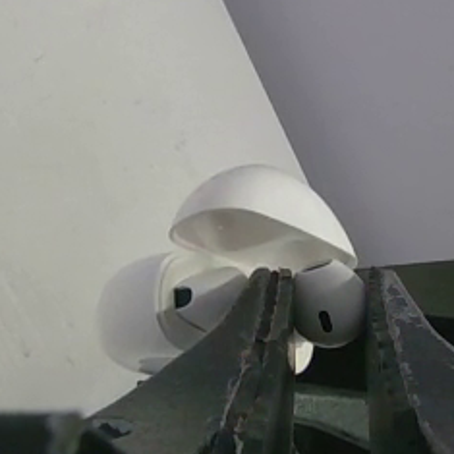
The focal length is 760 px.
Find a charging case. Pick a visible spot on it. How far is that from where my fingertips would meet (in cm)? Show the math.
Where the fingertips would meet: pixel (331, 286), depth ≈ 14.9 cm
Charging case: pixel (255, 217), depth ≈ 14.6 cm
Forward = object depth - fingertip depth = 14.6 - 14.9 = -0.3 cm
Right of the fingertips ≈ -1.5 cm
Down from the fingertips ≈ -1.4 cm
Total distance = √(forward² + right² + down²) = √((-0.3)² + (-1.5)² + (-1.4)²) = 2.1 cm
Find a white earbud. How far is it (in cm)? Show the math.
Pixel: (327, 302)
Edge pixels: (329, 261), (329, 346)
Size in the image = 346 - 261 = 85 px
Physical size ≈ 1.6 cm
Depth = focal length · physical size / size in the image = 760 · 1.6 / 85 = 14.3 cm
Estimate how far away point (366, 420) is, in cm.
18.1
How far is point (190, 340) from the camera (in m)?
0.140
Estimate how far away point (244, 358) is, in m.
0.097
